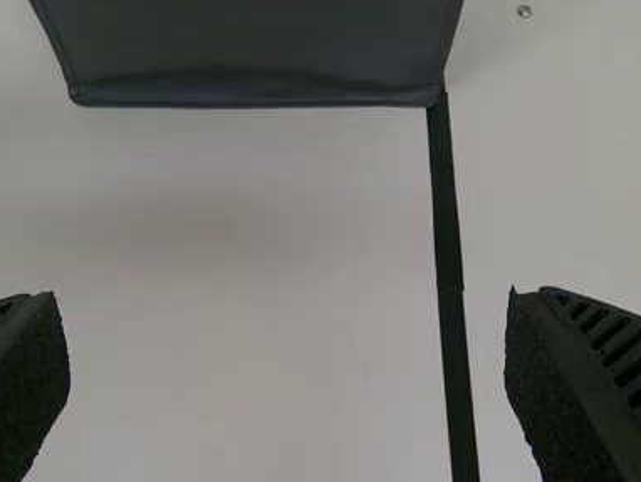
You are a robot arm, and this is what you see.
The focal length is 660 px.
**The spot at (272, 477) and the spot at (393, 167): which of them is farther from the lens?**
the spot at (393, 167)

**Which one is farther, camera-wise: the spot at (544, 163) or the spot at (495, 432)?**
the spot at (544, 163)

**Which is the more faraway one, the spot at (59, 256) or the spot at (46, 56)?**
the spot at (46, 56)

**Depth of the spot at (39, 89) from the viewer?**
about 54 centimeters

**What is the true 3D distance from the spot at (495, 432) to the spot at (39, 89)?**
about 44 centimeters

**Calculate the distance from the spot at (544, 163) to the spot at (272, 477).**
about 31 centimeters

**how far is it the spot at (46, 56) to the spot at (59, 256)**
about 19 centimeters

